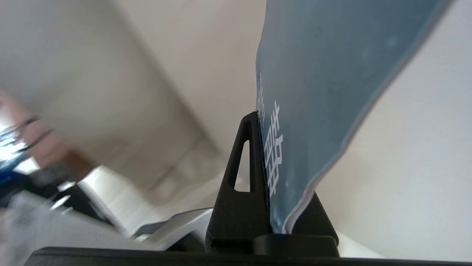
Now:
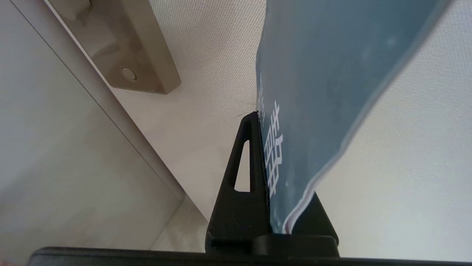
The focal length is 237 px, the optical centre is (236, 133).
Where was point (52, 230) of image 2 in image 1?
[93, 124]
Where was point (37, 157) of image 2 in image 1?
[79, 60]
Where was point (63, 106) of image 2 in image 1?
[98, 17]
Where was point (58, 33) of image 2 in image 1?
out of view
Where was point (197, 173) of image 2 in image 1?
[185, 80]
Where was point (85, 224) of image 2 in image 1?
[119, 126]
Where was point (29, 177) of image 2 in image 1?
[74, 76]
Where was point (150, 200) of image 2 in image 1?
[177, 121]
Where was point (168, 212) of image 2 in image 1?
[195, 137]
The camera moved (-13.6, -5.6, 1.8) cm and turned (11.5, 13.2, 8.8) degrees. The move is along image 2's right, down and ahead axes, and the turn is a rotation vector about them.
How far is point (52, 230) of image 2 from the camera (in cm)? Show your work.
Match in image 1: (93, 124)
Lens distortion: small
With the camera's turn undone = (93, 124) rotated by (-11.5, -13.2, -8.8) degrees = (4, 207)
Parallax in x = 4 - 52 = -48 px
Pixels from centre = 4 - 236 = -232 px
Depth = (focal length * move right - pixels from centre * move ahead) / parallax = (237 * (-13.6) - (-232) * 1.8) / (-48) = (-3223.2 - (-417.6)) / (-48) = -2805.6 / (-48) = 58.4 cm
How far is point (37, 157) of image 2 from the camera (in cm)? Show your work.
Match in image 1: (79, 60)
Lens distortion: small
With the camera's turn undone = (79, 60) rotated by (-11.5, -13.2, -8.8) degrees = (-16, 133)
Parallax in x = -16 - 37 = -53 px
Pixels from centre = -16 - 236 = -252 px
Depth = (focal length * move right - pixels from centre * move ahead) / parallax = (237 * (-13.6) - (-252) * 1.8) / (-53) = (-3223.2 - (-453.6)) / (-53) = -2769.6 / (-53) = 52.3 cm
